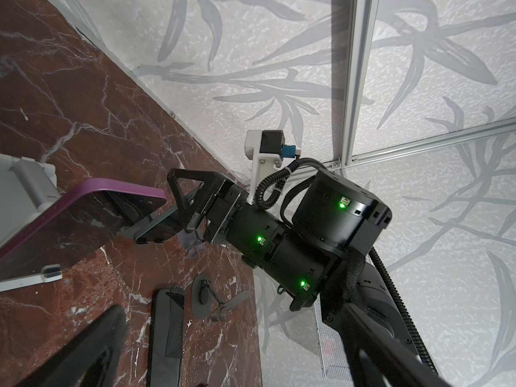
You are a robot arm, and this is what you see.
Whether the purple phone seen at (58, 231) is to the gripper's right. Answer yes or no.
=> no
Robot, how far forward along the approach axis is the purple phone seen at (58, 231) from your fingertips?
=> 0.059 m
